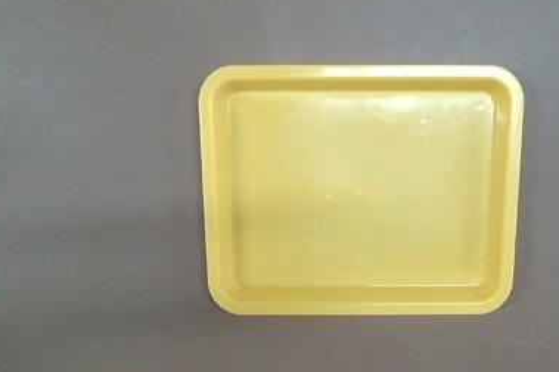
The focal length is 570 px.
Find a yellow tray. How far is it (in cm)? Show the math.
Position in the image: (362, 182)
Endpoints: (204, 189), (516, 189)
Span in pixels = 516 - 204 = 312 px
True span ≈ 33.3 cm
Distance = focal length × true span / span in pixels = 570 × 33.3 / 312 = 60.8 cm
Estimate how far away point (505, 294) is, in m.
0.629
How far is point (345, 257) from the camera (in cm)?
64.8
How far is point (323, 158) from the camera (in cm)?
62.5
